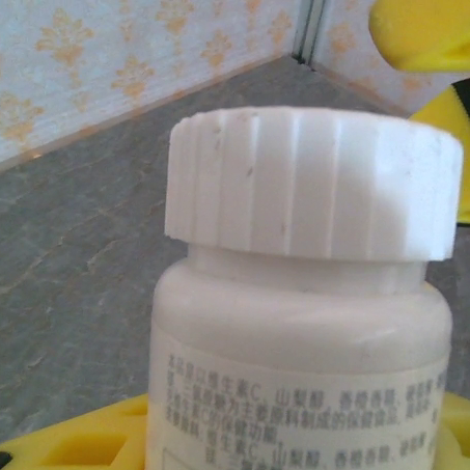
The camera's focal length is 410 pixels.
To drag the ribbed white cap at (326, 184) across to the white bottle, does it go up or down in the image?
down
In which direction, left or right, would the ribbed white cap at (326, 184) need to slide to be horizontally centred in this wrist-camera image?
left
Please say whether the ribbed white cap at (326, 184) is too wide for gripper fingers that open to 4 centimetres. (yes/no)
No.
